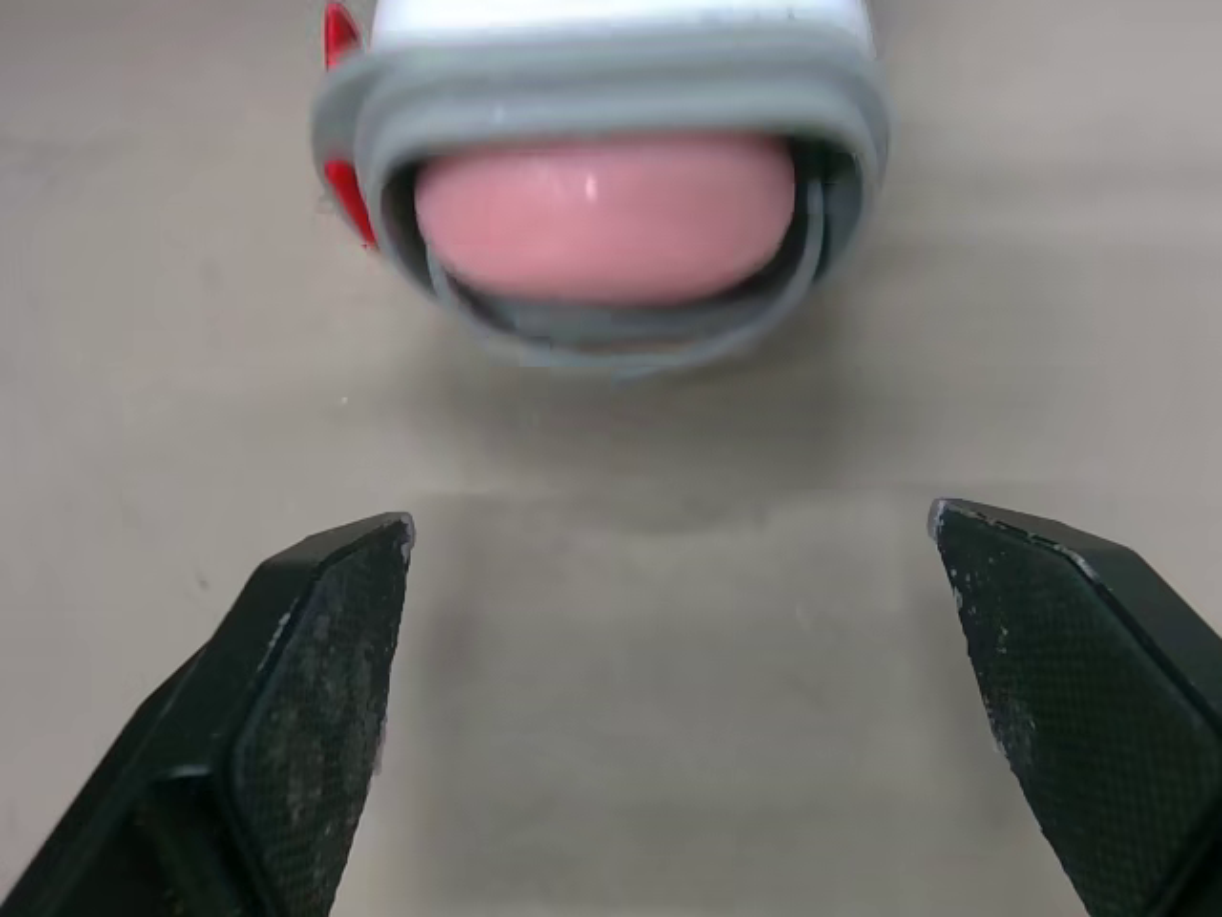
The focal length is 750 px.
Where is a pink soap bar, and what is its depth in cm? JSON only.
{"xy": [625, 220], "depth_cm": 7.6}
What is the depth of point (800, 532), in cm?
11.5
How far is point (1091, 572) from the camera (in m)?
0.071
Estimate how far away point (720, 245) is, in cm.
7.8
